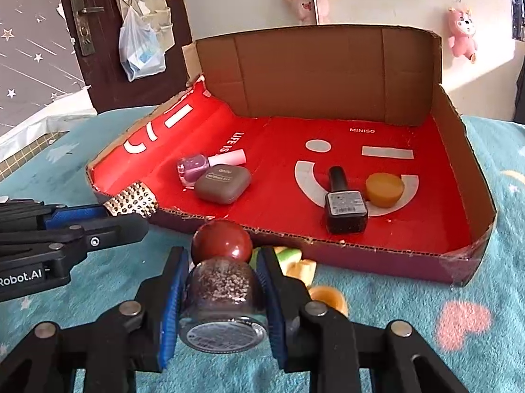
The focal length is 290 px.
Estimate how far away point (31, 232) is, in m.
0.123
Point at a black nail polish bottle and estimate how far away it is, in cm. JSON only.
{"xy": [344, 206], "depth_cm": 21.9}
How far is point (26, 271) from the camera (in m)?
0.097
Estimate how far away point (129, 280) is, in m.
0.228
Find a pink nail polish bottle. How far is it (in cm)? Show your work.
Pixel: (190, 168)
Opposite edges: (178, 176), (237, 150)
Span in pixels = √((237 − 178)² + (176 − 150)²) = 64 px
Real span ≈ 7.4 cm
Depth = focal length × real span ÷ span in pixels = 290 × 7.4 ÷ 64 = 33.5 cm
